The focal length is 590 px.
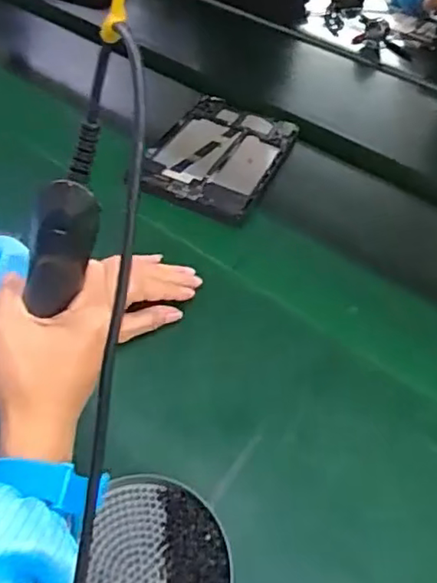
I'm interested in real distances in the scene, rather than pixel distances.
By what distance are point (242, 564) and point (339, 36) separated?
0.96 metres

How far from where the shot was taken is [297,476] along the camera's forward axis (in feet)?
1.56

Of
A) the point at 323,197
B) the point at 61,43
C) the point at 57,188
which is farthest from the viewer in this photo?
the point at 61,43

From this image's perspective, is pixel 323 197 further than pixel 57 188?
Yes

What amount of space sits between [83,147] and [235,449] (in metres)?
0.27

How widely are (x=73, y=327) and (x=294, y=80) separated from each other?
29.06 inches

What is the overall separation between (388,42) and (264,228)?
64.5 cm

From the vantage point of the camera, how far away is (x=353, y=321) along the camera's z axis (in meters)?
0.59

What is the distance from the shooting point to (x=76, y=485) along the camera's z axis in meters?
0.37

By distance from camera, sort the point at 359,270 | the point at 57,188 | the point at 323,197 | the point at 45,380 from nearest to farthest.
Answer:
the point at 57,188 < the point at 45,380 < the point at 359,270 < the point at 323,197

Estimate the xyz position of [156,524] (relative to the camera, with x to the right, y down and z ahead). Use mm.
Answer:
(-41, 146, 433)

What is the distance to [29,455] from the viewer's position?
0.35 m

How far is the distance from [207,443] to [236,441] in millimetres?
23

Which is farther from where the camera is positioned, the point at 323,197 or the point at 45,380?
the point at 323,197

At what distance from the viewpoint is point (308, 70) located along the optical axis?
1001 mm

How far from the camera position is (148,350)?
20.65 inches

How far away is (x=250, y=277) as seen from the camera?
61.0cm

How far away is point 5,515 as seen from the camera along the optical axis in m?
0.32

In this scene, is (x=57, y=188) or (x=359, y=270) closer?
(x=57, y=188)

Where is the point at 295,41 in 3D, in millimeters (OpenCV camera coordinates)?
(144, -466, 1021)

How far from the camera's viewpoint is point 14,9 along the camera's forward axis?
100.4cm

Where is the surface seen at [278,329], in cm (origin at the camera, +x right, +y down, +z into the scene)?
(5.6, 2.9, 57.0)

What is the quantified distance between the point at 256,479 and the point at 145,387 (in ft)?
0.36
